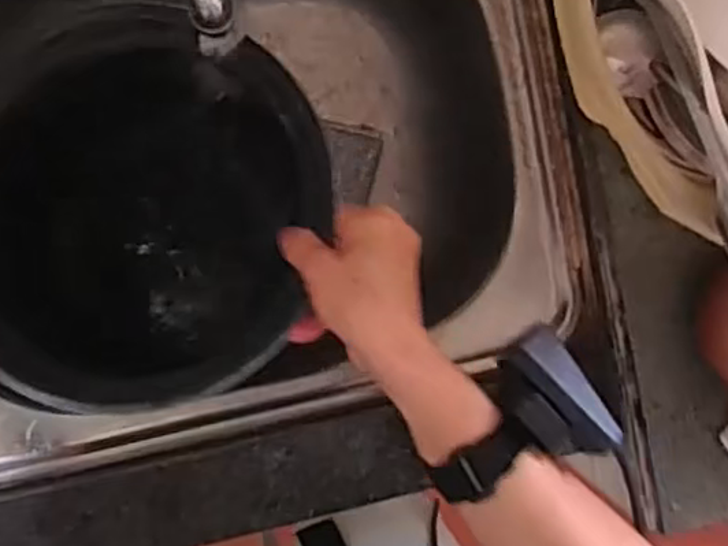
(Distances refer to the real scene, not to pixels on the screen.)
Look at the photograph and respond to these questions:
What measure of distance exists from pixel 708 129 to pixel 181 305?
39.5cm

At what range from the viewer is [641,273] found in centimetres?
57.5

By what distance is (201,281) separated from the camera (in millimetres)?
669

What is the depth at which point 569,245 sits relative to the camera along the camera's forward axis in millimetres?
636

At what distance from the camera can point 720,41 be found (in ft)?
1.617

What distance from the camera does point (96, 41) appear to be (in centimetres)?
52.4

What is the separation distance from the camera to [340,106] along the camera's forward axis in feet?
2.478

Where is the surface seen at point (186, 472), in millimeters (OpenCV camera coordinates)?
(-118, 131, 588)

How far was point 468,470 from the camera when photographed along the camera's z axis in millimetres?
438

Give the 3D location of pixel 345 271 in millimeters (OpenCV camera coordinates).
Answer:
(-10, -2, 463)

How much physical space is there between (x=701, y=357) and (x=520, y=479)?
0.702 ft

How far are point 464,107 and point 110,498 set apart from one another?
0.381m

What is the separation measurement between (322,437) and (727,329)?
27.6cm

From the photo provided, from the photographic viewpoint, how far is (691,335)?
1.912 ft

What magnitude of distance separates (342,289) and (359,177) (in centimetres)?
30.4

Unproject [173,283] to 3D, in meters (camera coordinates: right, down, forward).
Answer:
(-0.146, 0.007, 0.668)

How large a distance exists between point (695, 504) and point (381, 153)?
37.0 cm

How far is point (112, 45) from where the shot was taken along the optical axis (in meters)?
0.531
